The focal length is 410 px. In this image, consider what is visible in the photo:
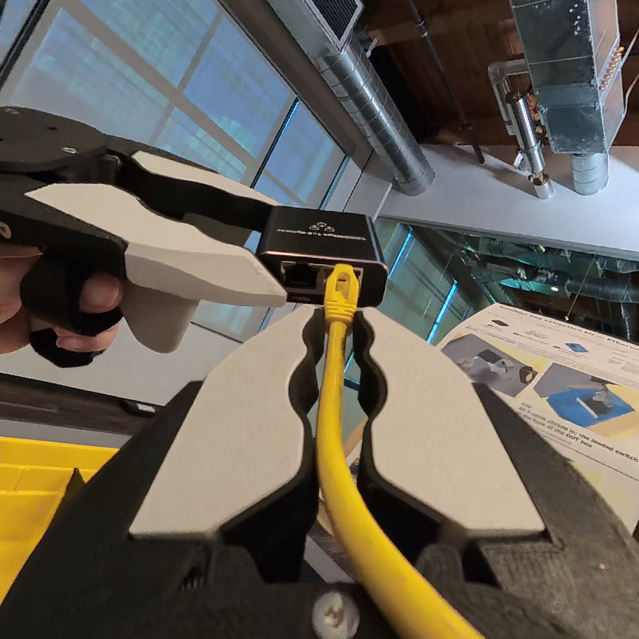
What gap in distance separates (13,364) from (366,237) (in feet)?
9.906

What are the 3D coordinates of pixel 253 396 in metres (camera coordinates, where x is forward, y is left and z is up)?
(0.091, 0.014, -0.017)

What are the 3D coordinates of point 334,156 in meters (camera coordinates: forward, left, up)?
(3.851, -0.163, 1.522)

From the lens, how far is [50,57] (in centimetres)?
236.9

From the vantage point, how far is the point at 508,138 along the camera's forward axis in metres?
3.317

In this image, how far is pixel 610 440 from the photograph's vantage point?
1.311 ft

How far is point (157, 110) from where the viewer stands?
2.792m

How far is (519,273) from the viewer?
427.5 cm

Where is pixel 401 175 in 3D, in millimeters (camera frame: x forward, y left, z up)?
(3485, -718, 1233)

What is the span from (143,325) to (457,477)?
143 mm

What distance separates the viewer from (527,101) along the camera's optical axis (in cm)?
226.1

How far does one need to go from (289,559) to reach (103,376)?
280.4cm

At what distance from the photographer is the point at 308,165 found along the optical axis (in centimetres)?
369.6

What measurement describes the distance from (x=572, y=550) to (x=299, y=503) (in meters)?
0.044

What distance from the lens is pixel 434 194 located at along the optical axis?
3.565 meters

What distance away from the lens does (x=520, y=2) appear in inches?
69.24

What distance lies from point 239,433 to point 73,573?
3.3cm
